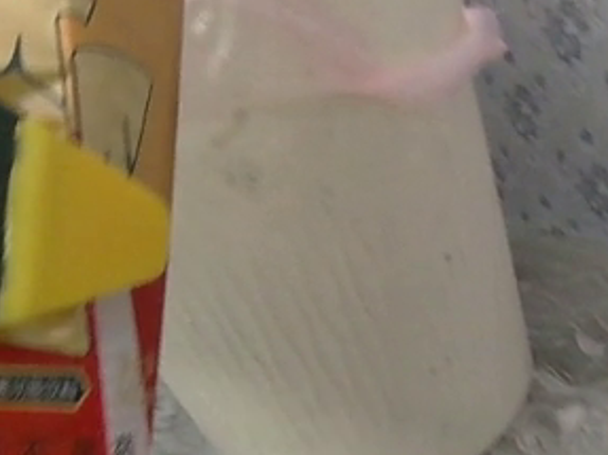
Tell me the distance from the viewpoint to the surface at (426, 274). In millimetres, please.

427 mm

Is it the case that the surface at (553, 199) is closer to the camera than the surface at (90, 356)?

no

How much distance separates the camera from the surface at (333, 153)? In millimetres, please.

380 mm

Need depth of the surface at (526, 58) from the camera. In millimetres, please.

625 mm

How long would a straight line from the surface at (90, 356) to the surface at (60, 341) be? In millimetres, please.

6 mm

